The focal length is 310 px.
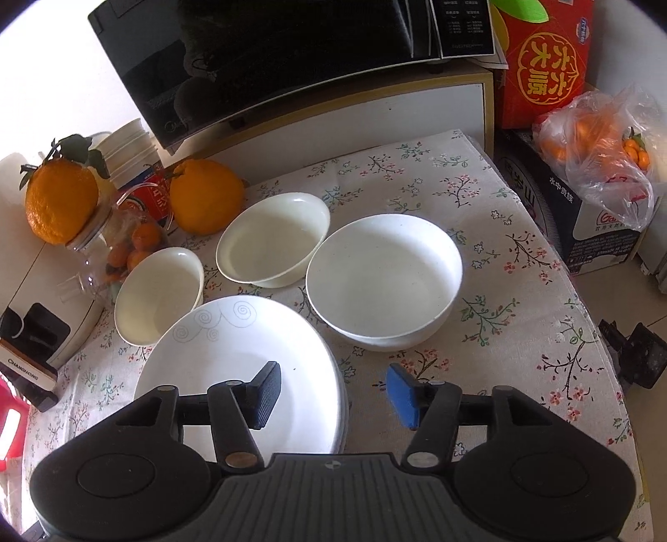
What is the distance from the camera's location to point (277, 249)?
1.066 ft

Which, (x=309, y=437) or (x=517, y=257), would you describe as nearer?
(x=309, y=437)

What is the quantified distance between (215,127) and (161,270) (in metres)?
0.258

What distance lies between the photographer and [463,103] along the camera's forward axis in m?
0.372

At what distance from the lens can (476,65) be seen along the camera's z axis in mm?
350

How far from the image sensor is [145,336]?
0.878ft

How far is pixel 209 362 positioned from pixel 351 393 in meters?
0.122

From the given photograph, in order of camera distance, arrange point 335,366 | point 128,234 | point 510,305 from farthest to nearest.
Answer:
point 128,234 > point 510,305 > point 335,366

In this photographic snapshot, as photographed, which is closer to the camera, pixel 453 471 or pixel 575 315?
pixel 453 471

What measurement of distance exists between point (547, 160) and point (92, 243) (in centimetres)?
65.6

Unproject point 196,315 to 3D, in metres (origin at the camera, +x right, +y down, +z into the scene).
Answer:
(-0.111, 0.034, 0.233)

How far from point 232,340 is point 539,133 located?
586mm

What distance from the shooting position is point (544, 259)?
0.727ft

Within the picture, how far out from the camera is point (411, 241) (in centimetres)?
24.3

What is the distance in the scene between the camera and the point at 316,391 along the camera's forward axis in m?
0.203

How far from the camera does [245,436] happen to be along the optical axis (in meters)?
0.062

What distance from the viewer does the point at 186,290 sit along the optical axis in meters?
0.317

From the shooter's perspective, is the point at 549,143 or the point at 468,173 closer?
the point at 468,173

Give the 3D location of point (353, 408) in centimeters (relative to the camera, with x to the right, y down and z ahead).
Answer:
(1.4, 9.5, 20.0)

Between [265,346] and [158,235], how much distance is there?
0.722 ft

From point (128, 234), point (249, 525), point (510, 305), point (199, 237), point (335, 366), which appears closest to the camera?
point (249, 525)

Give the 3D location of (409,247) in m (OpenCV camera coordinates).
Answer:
(0.061, -0.020, 0.247)

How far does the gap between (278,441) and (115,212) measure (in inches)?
12.33
